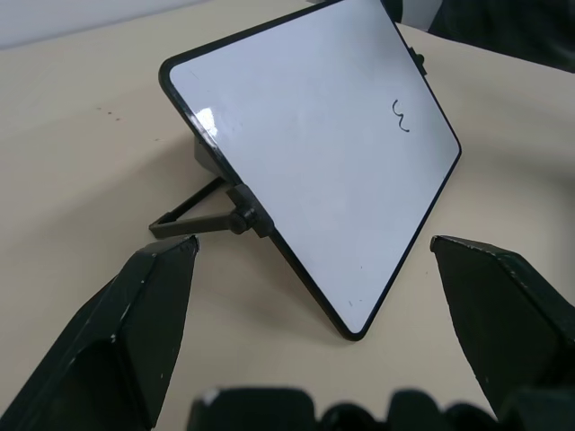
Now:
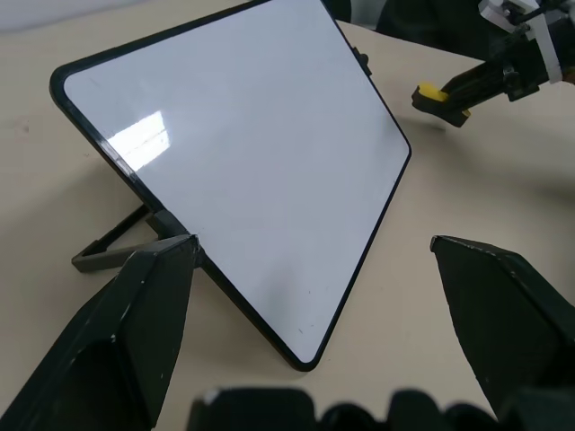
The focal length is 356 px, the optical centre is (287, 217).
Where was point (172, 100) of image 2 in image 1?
[252, 90]
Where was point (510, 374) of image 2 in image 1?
on the gripper
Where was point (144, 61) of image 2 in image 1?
[230, 55]
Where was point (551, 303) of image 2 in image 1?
on the gripper
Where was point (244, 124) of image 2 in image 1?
[311, 115]
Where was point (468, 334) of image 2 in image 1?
on the gripper
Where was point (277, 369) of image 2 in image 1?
[328, 337]
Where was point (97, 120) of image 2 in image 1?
[194, 105]
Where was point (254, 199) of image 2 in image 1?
[317, 183]
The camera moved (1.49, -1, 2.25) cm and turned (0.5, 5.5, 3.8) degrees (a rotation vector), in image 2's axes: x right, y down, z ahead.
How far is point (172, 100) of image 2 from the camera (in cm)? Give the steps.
Match in image 1: (252, 90)
Lens distortion: small
Without the rotation = (252, 90) rotated by (-0.5, -5.5, -3.8) degrees = (209, 95)
Shift in x = 209 - 172 = 37 px
Pixels from centre = 209 - 287 = -78 px
Depth = (focal length * move right - pixels from centre * move ahead) / shift = (356 * 1.49 - (-78) * 2.25) / 37 = (530.44 - (-175.5)) / 37 = 705.94 / 37 = 19.1 cm
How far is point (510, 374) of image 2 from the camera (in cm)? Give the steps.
Match in image 1: it moves with the camera, so can't triangulate
Estimated depth: about 6.9 cm
